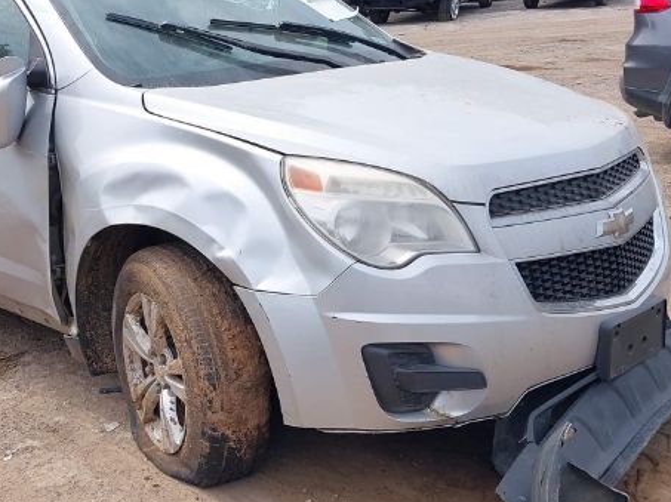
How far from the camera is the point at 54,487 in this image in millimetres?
4024

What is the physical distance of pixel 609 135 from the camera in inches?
156

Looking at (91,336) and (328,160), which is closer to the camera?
(328,160)

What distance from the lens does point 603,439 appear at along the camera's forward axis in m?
3.64

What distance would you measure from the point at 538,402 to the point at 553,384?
7cm

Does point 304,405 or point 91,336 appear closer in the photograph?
point 304,405

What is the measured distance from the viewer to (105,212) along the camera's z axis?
394 cm

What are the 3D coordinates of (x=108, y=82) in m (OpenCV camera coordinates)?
(-0.80, -0.60, 4.06)

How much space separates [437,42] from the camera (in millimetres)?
19952

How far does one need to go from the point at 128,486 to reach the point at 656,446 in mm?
1860

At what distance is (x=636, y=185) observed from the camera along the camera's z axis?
158 inches

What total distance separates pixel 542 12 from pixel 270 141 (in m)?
23.0

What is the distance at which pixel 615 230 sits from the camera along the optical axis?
3.74 m

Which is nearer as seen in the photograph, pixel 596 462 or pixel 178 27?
pixel 596 462

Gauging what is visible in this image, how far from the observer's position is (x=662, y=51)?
8.47 m

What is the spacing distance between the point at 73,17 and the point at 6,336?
1.88 metres

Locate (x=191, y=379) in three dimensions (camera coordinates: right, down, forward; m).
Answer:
(-0.46, 0.41, 3.73)

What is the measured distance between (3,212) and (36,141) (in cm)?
37

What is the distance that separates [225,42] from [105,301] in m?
1.09

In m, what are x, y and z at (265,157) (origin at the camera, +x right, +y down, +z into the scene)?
(-0.21, -0.28, 3.55)

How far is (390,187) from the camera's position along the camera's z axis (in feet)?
11.3
